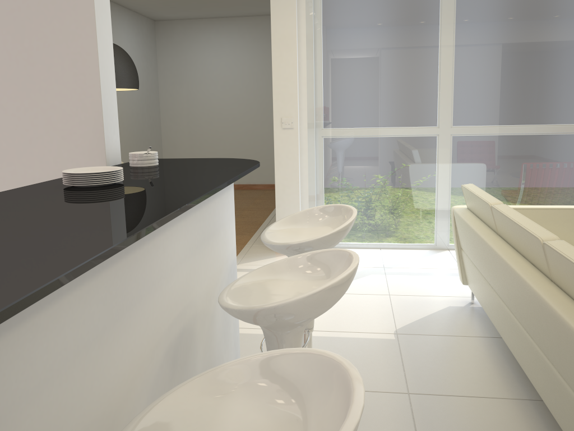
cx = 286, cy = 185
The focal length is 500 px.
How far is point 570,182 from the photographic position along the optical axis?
4.92m

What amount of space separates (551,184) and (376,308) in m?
2.52

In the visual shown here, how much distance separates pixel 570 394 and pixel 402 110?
3.57 meters

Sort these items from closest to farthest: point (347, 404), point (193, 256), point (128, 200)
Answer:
point (347, 404) < point (128, 200) < point (193, 256)

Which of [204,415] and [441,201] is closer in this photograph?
[204,415]

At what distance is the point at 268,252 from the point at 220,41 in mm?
5297

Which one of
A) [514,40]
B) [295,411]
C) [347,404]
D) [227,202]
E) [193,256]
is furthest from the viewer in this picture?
[514,40]

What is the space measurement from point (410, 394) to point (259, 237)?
3.44 meters

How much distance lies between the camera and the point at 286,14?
4884 mm

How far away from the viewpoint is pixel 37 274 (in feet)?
2.61

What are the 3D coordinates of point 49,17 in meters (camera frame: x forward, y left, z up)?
(2.35, 1.12, 0.80)

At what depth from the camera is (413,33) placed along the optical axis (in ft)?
16.1

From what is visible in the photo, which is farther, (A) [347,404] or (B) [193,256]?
(B) [193,256]

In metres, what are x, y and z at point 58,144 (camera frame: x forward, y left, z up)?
(2.44, 1.12, 0.20)

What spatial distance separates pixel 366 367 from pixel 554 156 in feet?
10.8

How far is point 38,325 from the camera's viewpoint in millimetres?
900

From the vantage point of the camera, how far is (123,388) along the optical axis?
4.04 ft

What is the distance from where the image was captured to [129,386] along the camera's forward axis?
126cm

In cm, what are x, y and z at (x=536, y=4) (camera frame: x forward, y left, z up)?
(472, -238, 172)

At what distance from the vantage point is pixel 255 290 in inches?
63.1

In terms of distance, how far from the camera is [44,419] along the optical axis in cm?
91

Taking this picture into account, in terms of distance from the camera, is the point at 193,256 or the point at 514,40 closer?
the point at 193,256

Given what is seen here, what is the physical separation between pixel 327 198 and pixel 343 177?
29 centimetres
